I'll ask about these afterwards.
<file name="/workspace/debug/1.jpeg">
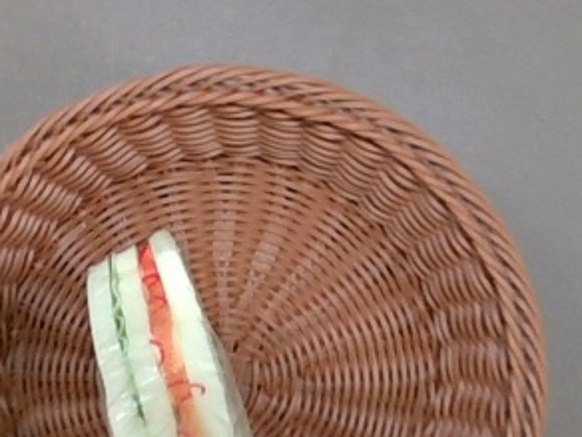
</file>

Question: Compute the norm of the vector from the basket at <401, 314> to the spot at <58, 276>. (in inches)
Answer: Close to 6.9 inches.

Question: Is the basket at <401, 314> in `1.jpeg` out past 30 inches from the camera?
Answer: no

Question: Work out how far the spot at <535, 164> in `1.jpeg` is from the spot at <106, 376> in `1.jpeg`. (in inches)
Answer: roughly 9.5 inches

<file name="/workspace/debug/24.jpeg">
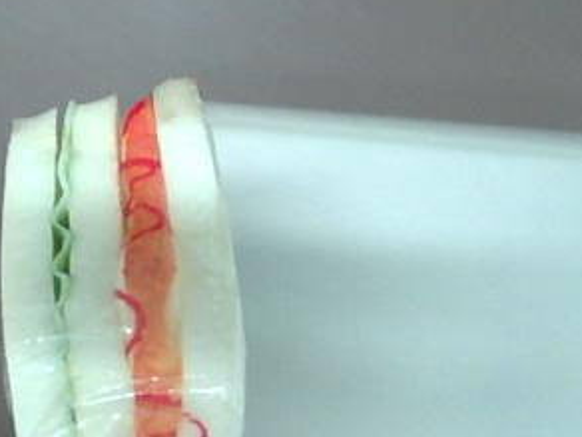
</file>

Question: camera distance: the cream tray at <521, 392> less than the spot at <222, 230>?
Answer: no

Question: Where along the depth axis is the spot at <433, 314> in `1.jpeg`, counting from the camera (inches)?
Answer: About 15.8 inches from the camera.

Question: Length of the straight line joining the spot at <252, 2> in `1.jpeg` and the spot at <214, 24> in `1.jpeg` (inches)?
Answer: It comes to 0.8 inches.

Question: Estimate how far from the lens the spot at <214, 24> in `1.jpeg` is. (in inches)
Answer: Maybe 15.6 inches.

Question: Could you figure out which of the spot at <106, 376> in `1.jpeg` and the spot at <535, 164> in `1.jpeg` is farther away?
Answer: That would be the spot at <535, 164> in `1.jpeg`.

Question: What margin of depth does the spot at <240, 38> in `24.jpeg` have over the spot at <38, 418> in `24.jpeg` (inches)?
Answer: 8.6 inches.

